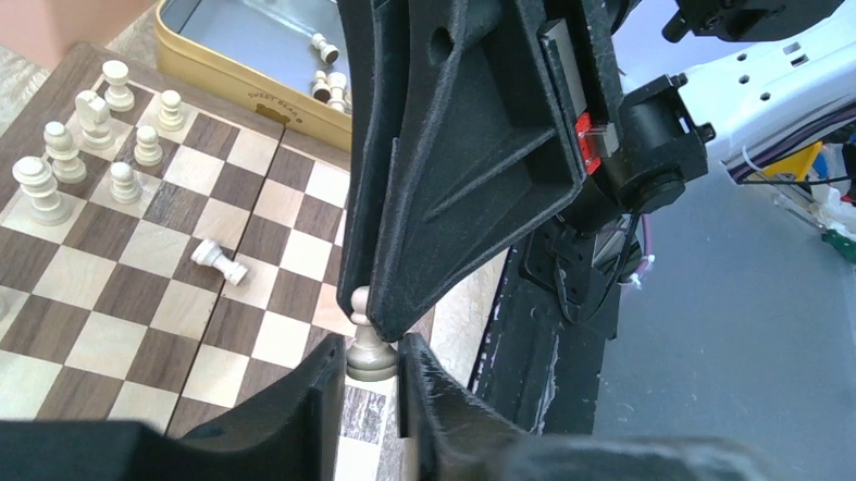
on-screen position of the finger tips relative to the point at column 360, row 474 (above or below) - above
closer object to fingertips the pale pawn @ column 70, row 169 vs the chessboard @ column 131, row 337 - the chessboard
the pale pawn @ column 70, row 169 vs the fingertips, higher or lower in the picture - higher
